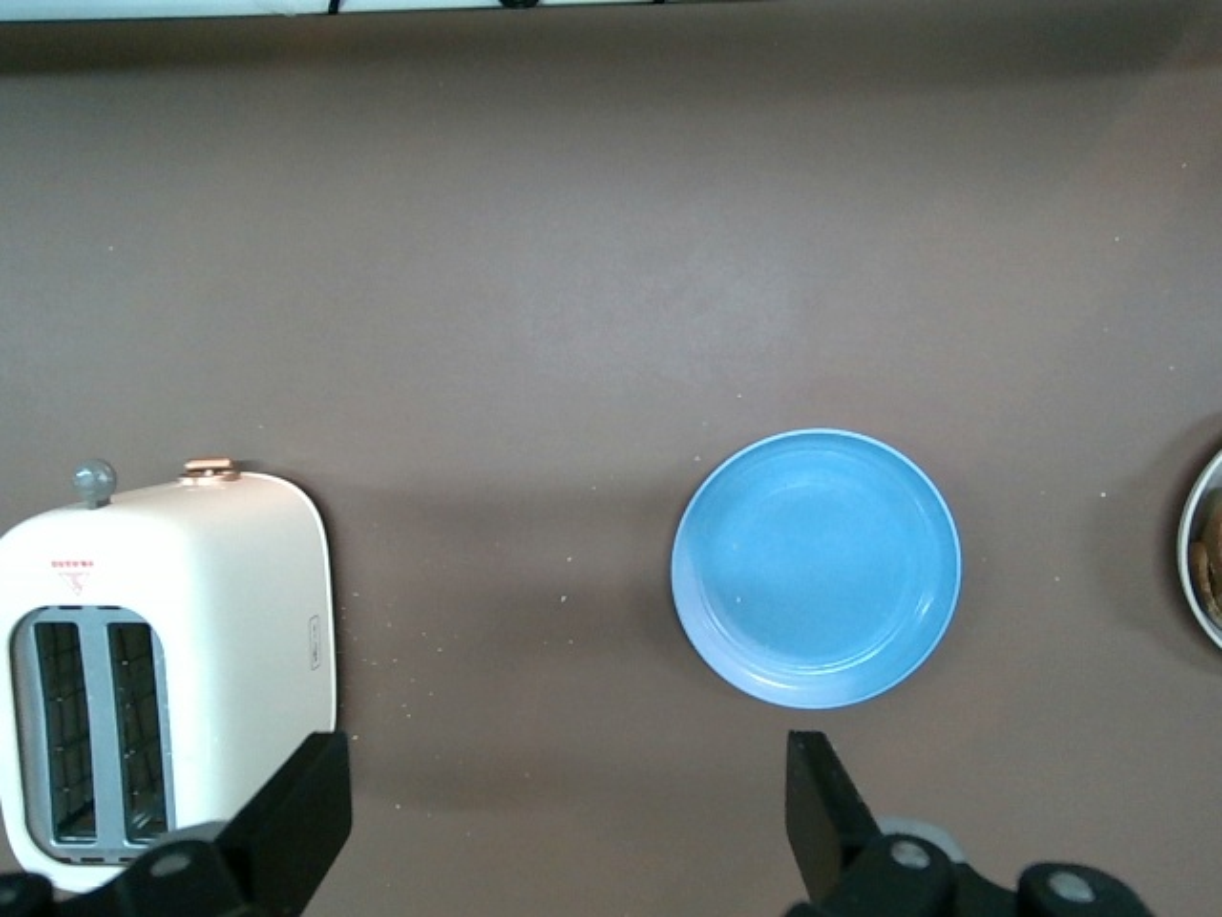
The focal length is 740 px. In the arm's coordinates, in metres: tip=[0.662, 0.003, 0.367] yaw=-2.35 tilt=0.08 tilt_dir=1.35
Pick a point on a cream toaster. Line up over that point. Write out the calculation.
Cream toaster: at (172, 650)
Where the gripper would land: (641, 483)
Error right in the picture ≈ -0.246 m
Error up in the picture ≈ -0.062 m
Picture right, in the arm's axes = (cos(yaw), sin(yaw)) = (cos(-2.35), sin(-2.35)) = (-0.703, -0.711)
Picture up, in the arm's axes = (-sin(yaw), cos(yaw)) = (0.711, -0.703)
Move = error right * picture right + error up * picture up = -0.246 * (-0.703, -0.711) + (-0.062) * (0.711, -0.703) = (0.129, 0.218) m
Goal = tip + move = (0.662, 0.003) + (0.129, 0.218) = (0.791, 0.221) m
Distance to move = sqrt(0.129^2 + 0.218^2) = 0.253 m
Lined up already (within 0.02 m)? 0.253 >= 0.02, so no
